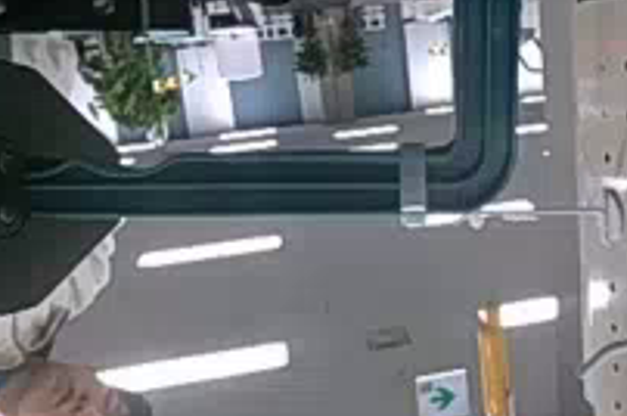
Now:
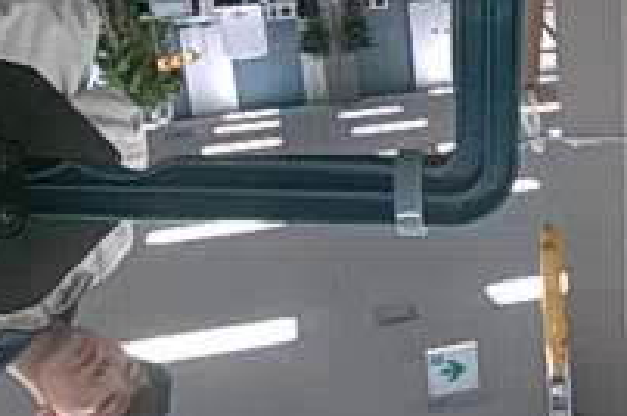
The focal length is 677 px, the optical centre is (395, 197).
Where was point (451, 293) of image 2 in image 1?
[441, 318]
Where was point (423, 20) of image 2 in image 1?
[419, 41]
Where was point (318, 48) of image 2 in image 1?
[314, 68]
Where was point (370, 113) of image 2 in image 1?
[367, 132]
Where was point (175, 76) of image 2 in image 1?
[171, 97]
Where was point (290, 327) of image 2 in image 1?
[280, 352]
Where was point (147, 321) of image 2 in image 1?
[137, 345]
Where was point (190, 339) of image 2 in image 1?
[180, 365]
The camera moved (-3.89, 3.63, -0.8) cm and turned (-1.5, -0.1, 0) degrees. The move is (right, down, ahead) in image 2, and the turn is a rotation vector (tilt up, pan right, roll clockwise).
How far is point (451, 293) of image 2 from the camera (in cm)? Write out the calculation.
Same point in image 1: (441, 318)
Lens distortion: small
Corrected for the turn = (441, 318) rotated by (1.5, 0.1, 0) degrees = (442, 300)
Shift in x = 442 - 451 = -9 px, too small to triangulate
Depth ≈ 361.8 cm
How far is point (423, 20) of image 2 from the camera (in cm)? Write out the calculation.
Same point in image 1: (419, 41)
Lens distortion: small
Corrected for the turn = (419, 41) rotated by (1.5, 0.1, 0) degrees = (420, 22)
Shift in x = 420 - 423 = -3 px, too small to triangulate
Depth ≈ 734.1 cm
